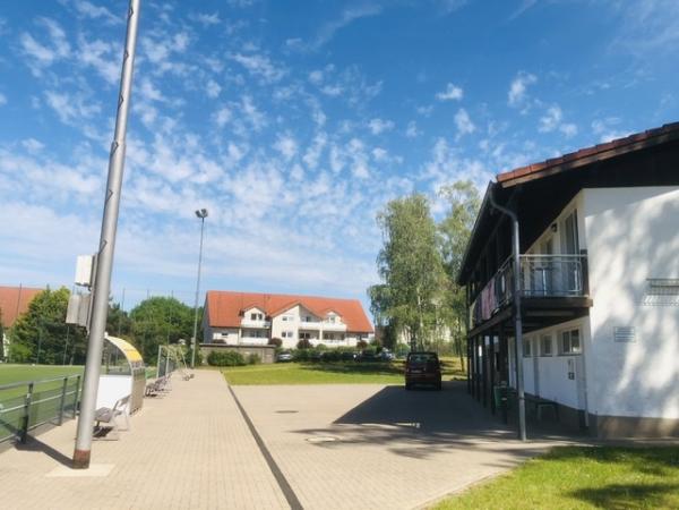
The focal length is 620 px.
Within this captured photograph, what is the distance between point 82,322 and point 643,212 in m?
10.6

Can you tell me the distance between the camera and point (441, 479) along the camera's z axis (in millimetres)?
7930

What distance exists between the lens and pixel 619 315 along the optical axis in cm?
1210

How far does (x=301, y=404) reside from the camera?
69.6 ft

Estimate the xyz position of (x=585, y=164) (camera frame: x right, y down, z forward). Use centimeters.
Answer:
(490, -179, 1230)

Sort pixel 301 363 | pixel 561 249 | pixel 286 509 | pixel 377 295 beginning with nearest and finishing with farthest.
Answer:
pixel 286 509 < pixel 561 249 < pixel 377 295 < pixel 301 363

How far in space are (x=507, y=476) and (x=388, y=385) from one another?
24.8 metres

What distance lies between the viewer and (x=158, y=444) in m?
11.2

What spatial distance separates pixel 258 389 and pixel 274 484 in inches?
858

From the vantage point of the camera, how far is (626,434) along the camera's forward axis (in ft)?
38.2

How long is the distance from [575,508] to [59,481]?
6029 millimetres

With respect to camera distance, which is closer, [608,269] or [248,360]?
[608,269]

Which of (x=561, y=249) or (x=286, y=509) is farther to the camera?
(x=561, y=249)

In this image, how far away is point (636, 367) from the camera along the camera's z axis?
11.8m

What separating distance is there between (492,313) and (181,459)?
9821 mm

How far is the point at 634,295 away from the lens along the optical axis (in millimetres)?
12164

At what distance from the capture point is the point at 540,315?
43.6 feet

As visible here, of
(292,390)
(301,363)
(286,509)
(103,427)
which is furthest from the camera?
(301,363)

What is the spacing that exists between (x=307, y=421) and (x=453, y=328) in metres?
27.8

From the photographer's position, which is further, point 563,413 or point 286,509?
point 563,413

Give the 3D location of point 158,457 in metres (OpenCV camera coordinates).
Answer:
(-2.87, 3.21, 9.83)

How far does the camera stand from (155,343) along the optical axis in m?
58.7

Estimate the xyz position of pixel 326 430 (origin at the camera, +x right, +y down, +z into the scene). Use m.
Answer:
(-0.29, 3.89, 13.77)
